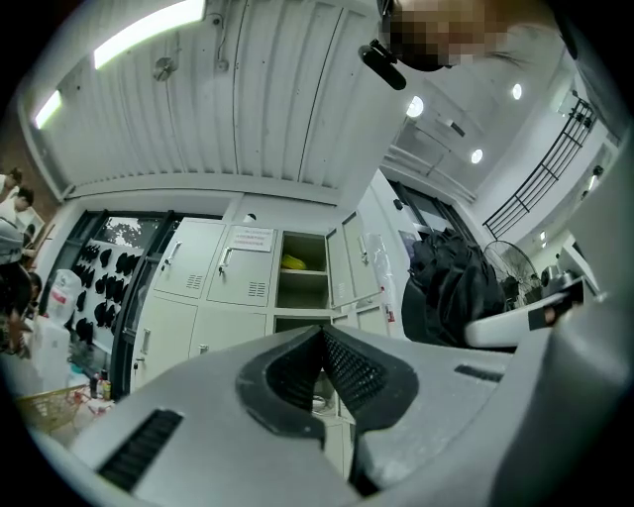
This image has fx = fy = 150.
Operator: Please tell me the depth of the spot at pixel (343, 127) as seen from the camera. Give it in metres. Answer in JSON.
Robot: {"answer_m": 1.23}
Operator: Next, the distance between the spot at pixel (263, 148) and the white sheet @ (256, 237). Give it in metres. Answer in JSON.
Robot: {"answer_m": 1.24}
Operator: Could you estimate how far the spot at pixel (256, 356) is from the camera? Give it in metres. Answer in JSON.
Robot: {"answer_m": 0.06}
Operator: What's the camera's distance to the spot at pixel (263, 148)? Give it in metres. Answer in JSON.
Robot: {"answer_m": 1.37}
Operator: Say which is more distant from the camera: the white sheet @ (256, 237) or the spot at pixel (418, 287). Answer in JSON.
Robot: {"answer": "white sheet @ (256, 237)"}
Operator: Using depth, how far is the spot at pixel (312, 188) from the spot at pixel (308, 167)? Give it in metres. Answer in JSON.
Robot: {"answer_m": 0.25}
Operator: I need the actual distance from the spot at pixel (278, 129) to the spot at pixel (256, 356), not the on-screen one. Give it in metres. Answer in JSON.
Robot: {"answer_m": 1.77}
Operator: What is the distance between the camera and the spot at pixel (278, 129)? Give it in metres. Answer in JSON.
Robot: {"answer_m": 1.22}
